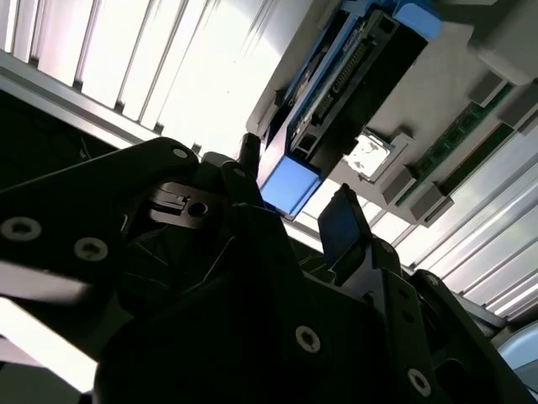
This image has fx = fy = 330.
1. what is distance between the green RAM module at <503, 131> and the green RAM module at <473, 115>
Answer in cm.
3.8 cm
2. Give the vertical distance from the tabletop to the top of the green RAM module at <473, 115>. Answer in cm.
3.0 cm
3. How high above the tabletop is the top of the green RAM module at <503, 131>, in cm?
2.2 cm
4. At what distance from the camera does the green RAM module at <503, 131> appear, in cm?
28.2 cm
